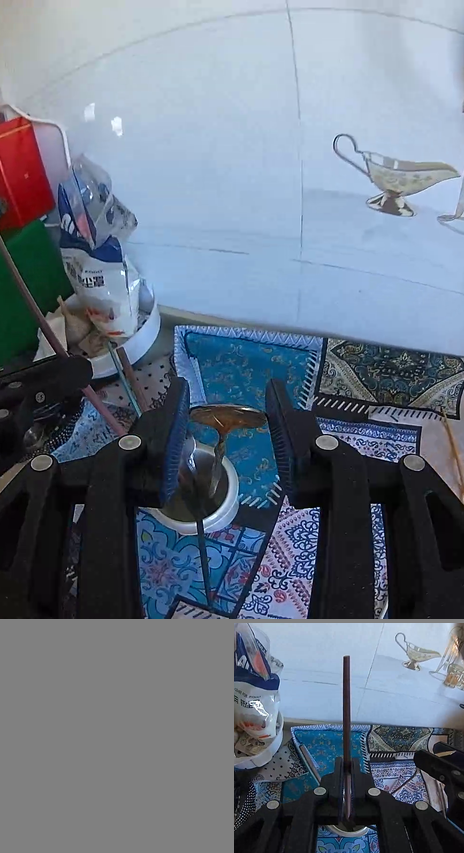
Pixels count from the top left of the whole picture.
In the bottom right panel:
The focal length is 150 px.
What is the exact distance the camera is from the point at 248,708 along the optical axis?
0.768ft

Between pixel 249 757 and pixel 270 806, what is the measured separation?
24.2cm

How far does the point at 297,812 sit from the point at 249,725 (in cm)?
27.2

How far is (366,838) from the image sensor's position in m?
0.293

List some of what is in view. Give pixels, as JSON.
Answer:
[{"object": "brown chopstick", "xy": [346, 717]}]

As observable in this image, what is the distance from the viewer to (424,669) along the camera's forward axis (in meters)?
0.318

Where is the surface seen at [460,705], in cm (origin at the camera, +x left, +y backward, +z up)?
(-38.5, -41.3, 10.0)

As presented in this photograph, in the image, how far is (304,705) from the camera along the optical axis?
1.278ft

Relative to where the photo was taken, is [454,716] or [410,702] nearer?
[410,702]

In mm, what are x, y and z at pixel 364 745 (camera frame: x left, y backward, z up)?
(-48, -469, -23)

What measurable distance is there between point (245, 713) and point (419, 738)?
52.6cm

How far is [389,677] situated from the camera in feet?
1.110

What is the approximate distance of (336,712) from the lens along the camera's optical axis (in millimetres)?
414

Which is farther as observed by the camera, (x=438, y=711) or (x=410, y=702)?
(x=438, y=711)

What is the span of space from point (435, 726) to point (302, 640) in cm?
49.3

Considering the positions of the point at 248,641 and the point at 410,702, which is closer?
the point at 248,641

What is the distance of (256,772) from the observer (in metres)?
0.295

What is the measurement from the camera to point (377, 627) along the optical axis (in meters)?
0.244
